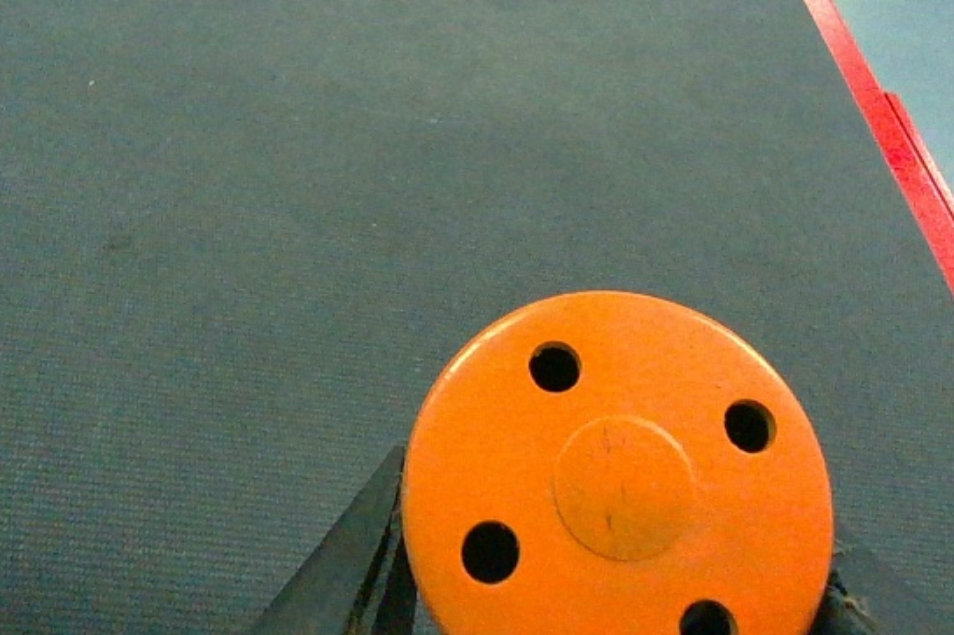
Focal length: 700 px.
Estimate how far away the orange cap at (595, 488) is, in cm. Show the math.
Actual size ≈ 4.4 cm
Opposite edges: (403, 489), (828, 487)
Apparent size = √((828 − 403)² + (489 − 487)²) = 425 px
Distance = focal length × actual size / apparent size = 700 × 4.4 / 425 = 7.2 cm
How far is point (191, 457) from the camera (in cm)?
23.3
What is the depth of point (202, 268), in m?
0.28
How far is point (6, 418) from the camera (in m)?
0.23
